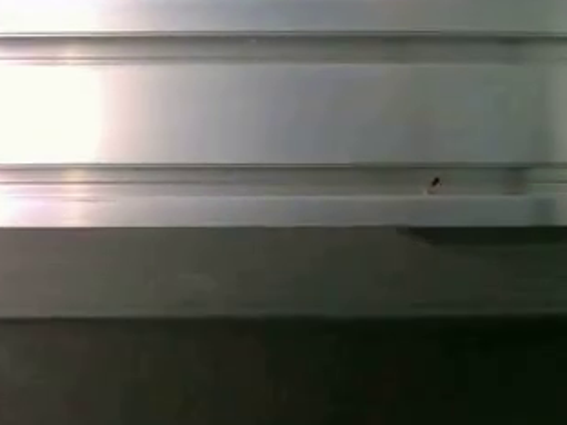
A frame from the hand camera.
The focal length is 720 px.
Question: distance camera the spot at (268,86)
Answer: 0.226 metres

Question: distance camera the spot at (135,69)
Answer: 0.227 metres

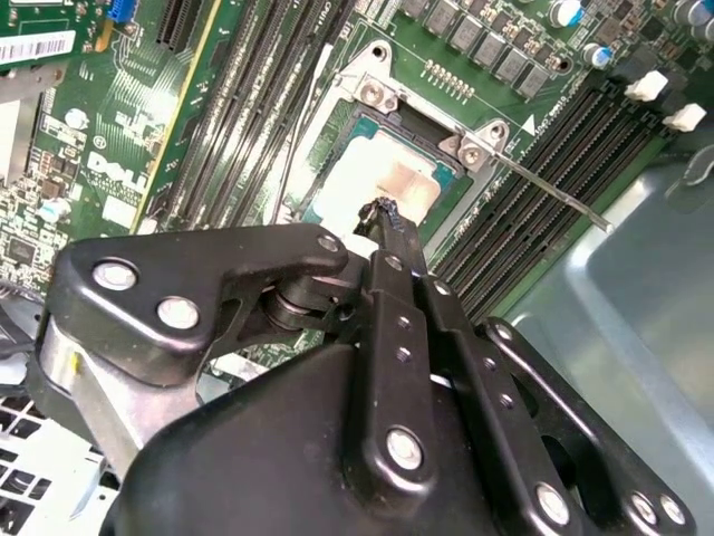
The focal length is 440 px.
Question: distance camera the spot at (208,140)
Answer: 0.178 metres

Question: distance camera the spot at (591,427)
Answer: 0.102 metres

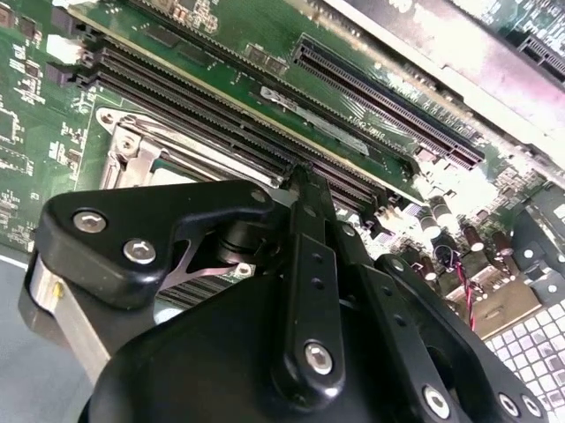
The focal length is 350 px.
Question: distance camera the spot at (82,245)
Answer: 0.068 metres

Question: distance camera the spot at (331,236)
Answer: 0.124 metres

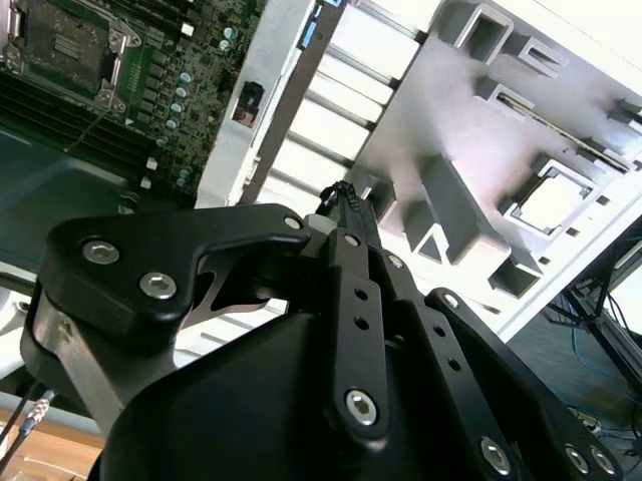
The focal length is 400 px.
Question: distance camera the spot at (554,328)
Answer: 1.558 metres

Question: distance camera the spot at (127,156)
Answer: 0.350 metres

